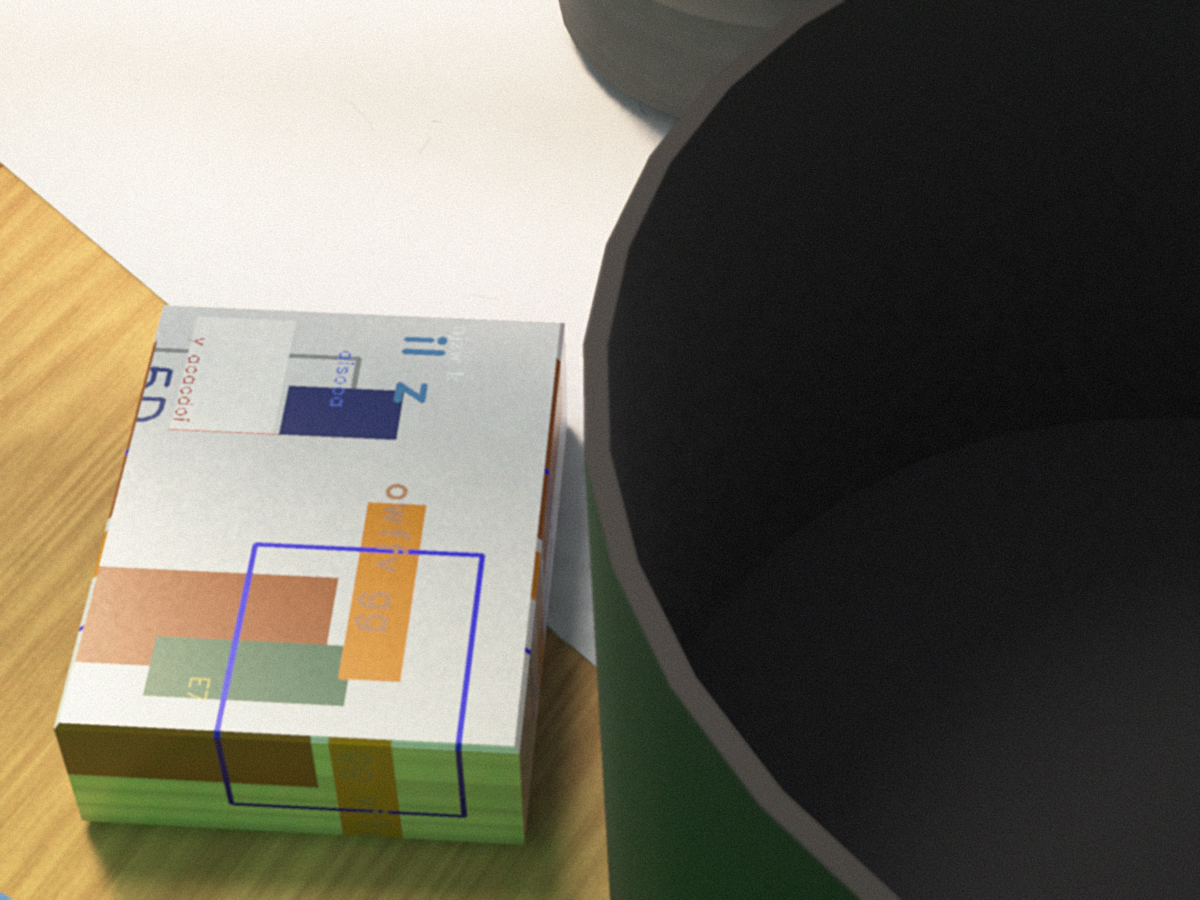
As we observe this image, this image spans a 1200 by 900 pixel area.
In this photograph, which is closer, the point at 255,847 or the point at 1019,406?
the point at 255,847

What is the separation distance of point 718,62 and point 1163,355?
0.108m

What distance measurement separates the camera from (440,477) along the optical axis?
39.6 centimetres

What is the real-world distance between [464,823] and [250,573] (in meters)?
0.052

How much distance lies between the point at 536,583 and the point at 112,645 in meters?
0.066

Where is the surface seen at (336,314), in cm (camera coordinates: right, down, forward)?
(-4.6, -2.3, 42.1)

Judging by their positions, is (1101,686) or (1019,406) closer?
(1101,686)

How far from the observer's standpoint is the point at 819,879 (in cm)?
24.9

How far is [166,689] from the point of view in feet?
1.211

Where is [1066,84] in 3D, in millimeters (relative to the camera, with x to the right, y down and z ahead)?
(72, -56, 374)

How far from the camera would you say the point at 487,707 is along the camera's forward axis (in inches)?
14.43

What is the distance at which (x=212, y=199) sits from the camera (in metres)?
0.480

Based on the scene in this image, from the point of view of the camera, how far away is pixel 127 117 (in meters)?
0.496

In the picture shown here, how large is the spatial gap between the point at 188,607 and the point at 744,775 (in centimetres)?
14.9

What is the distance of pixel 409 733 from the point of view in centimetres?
36.3

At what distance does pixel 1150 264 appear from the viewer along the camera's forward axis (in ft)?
1.334

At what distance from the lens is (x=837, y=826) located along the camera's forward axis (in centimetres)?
37.9

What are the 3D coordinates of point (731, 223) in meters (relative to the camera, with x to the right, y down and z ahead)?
(0.019, -0.032, 0.345)

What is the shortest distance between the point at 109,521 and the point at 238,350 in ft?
0.135

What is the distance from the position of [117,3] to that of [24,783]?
0.197 metres
